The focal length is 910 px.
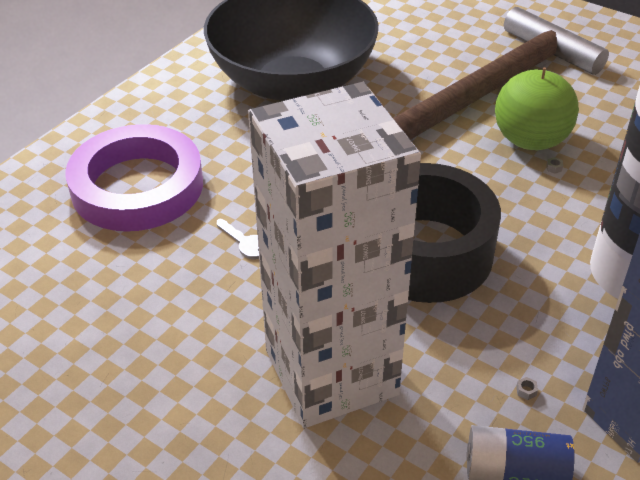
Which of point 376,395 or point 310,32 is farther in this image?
point 310,32

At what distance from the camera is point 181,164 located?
75.9 cm

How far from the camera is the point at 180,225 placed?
0.741 metres

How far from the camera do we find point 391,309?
0.550 meters

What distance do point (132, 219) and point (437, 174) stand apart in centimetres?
24.5

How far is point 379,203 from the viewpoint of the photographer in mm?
484

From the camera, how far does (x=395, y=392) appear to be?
612mm

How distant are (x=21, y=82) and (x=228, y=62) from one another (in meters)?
1.853

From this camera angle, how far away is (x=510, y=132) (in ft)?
2.570

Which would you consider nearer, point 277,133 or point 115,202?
point 277,133

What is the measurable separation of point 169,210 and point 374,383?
0.241 m

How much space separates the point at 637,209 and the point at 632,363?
128 mm

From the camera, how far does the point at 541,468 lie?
0.545 m

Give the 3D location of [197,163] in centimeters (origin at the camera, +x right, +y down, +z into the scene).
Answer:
(-10.2, -6.4, 76.0)

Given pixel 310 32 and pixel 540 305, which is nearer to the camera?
pixel 540 305

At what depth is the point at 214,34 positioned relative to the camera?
87.1 cm

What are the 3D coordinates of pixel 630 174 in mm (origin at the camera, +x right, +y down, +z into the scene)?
(210, -44, 616)

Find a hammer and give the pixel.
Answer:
[504,68]

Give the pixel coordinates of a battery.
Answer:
(518,455)
